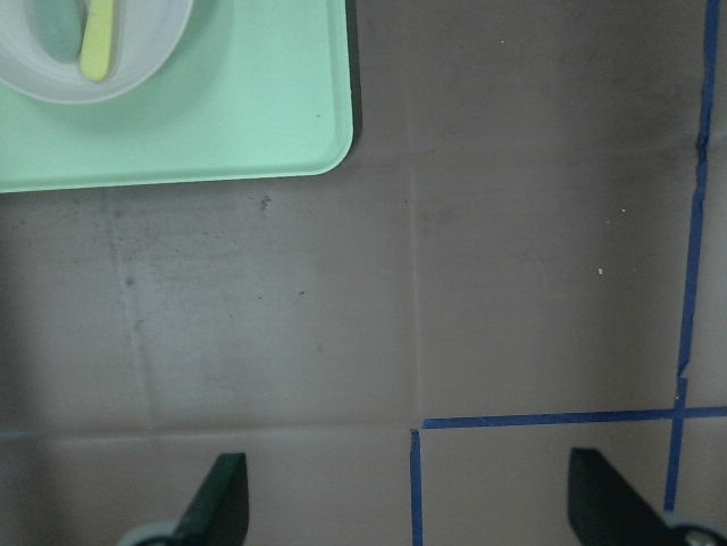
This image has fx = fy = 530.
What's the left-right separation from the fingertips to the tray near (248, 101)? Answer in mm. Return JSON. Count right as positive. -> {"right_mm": -106}
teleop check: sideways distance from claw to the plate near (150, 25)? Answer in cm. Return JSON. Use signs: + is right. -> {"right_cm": -17.6}
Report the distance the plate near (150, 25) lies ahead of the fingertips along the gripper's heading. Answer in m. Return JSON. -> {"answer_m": 0.258}
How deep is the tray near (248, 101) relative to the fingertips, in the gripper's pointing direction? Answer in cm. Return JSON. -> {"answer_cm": 26.6}
